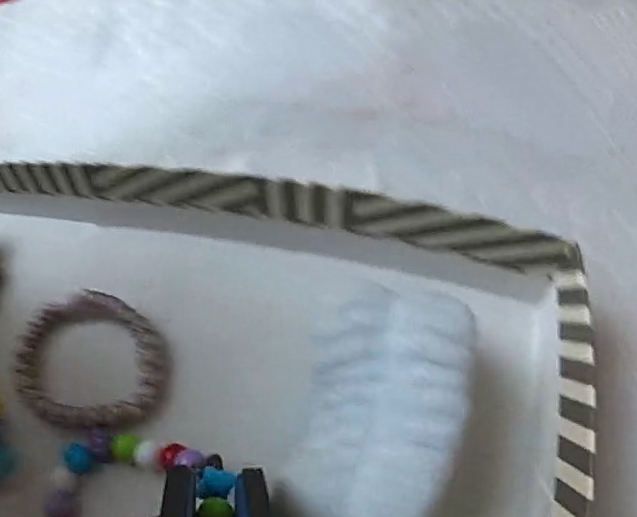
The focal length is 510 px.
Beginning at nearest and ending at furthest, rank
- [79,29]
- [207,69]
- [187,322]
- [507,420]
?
[507,420] → [187,322] → [207,69] → [79,29]

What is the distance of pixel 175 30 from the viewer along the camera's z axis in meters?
0.24

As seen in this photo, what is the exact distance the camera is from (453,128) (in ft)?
0.70

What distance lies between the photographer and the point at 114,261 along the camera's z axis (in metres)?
0.20

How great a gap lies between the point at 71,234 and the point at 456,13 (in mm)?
209

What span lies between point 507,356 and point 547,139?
0.342ft

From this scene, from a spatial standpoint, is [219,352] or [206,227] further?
[206,227]

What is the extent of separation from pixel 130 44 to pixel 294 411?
205 millimetres

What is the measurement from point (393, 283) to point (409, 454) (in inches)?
3.15

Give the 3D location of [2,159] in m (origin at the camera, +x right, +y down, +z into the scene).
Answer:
(-0.165, -0.060, 0.235)

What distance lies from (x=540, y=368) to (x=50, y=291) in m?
0.19

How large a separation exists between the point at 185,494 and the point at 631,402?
159 millimetres

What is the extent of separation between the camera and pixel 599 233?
198 mm

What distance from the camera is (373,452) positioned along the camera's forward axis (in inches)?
4.57

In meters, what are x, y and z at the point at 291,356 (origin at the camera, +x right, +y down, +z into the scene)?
(-0.009, 0.033, 0.169)

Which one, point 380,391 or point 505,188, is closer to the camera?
point 380,391

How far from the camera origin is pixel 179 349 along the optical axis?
6.70 inches

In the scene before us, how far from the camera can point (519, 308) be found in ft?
0.59

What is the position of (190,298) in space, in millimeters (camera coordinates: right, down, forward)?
(-47, 14, 183)

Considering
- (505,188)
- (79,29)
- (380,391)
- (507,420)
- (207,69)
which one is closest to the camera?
(380,391)

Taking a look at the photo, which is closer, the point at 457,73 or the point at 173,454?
the point at 173,454

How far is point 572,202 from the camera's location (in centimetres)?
20.4

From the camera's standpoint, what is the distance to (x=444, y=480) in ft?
0.36
